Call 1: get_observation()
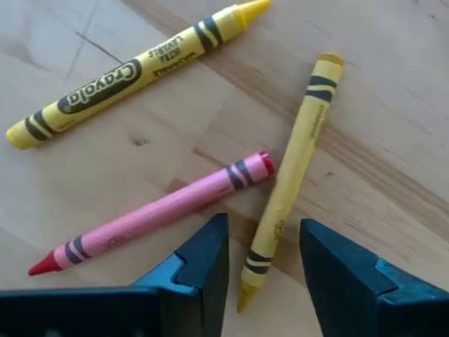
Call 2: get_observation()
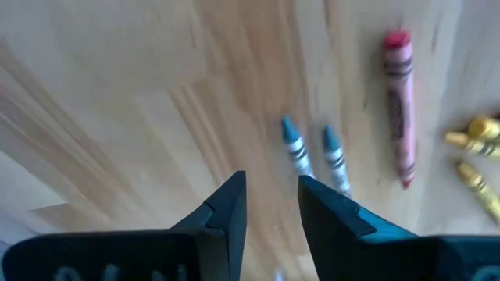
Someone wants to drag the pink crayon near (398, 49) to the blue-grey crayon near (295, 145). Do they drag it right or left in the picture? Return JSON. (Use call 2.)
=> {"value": "left"}
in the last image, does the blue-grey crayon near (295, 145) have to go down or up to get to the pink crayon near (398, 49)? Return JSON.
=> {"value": "up"}
